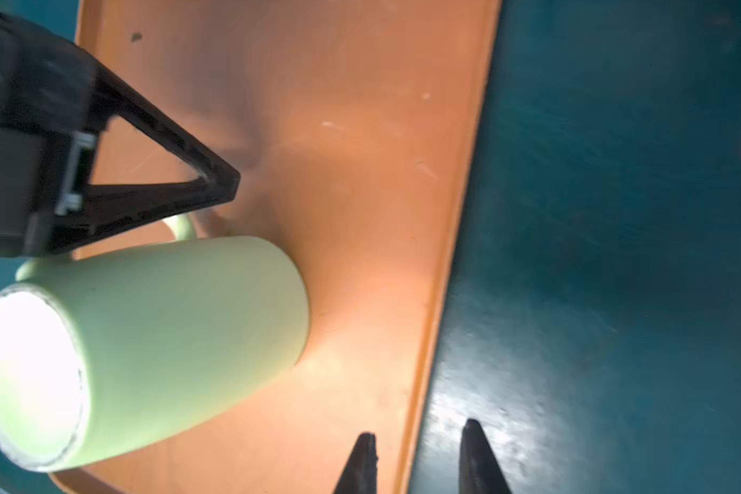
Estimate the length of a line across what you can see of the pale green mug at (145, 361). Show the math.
Real size ≈ 7.0 cm
Endpoints: (113, 252), (168, 436)
Size in pixels = √((168 − 113)² + (436 − 252)²) = 192 px
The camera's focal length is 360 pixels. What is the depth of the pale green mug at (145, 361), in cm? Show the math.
Distance from the camera = focal length × real size ÷ size in pixels = 360 × 7.0 ÷ 192 = 13.1 cm
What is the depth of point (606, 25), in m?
0.159
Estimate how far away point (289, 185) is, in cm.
20.6
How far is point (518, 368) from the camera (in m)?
0.174
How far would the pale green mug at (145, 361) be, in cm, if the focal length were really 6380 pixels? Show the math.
Distance from the camera = focal length × real size ÷ size in pixels = 6380 × 7.0 ÷ 192 = 232.6 cm
